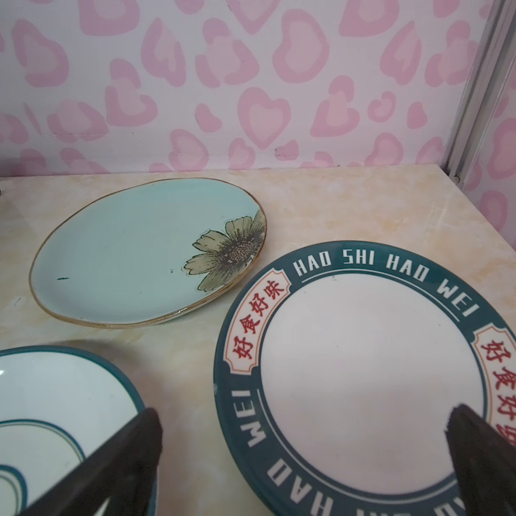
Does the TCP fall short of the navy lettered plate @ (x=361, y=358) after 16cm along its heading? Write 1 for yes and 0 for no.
0

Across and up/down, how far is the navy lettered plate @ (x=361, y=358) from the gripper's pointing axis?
Right 4.3cm, then down 7.0cm.

